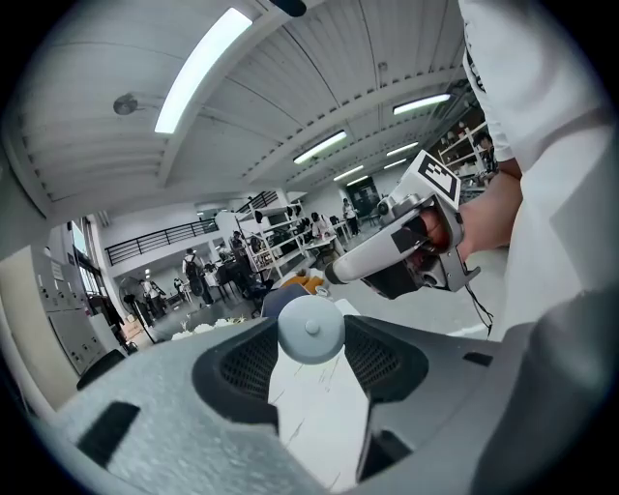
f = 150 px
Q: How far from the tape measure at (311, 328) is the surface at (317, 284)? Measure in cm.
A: 244.0 cm
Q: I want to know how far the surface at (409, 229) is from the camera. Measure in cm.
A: 12.9 cm
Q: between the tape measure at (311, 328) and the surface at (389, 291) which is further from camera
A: the surface at (389, 291)
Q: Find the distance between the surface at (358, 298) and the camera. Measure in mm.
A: 1973 mm
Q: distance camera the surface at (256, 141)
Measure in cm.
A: 218.3 cm
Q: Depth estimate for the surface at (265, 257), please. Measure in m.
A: 3.288 m
